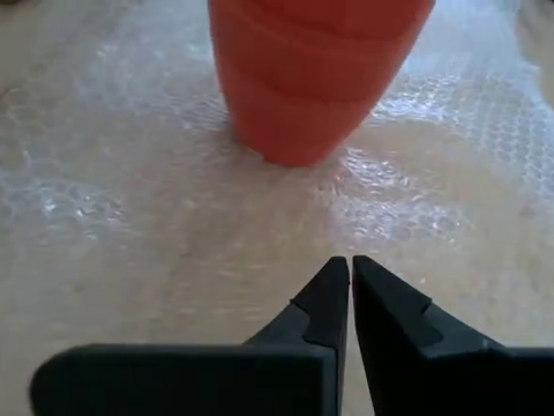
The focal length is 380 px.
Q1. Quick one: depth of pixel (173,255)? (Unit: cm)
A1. About 16.4 centimetres.

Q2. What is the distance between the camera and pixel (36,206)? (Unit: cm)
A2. I'd estimate 17.0 centimetres.

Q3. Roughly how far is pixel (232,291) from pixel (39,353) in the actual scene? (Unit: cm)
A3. Roughly 6.9 centimetres.

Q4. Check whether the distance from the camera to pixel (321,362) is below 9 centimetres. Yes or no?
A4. yes

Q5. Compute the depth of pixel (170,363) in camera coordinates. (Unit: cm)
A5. Looks like 3.7 centimetres.

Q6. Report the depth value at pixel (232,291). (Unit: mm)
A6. Approximately 158 millimetres.

